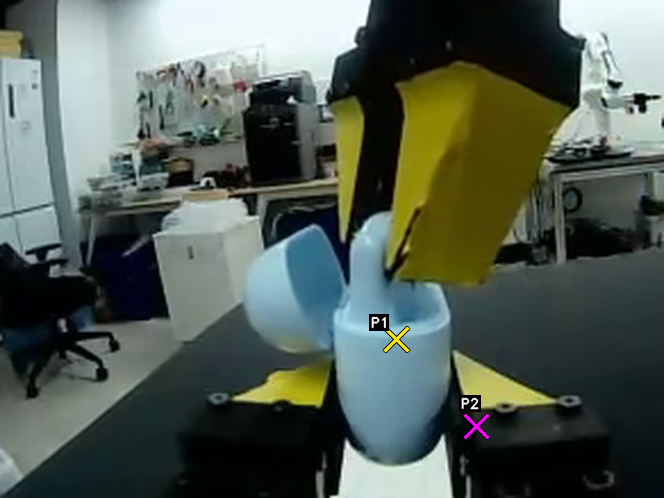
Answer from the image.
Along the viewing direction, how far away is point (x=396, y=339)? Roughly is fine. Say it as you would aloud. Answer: four inches
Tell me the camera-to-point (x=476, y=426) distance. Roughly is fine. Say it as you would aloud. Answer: three inches
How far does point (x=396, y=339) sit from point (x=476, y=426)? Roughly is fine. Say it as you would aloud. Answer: one inch
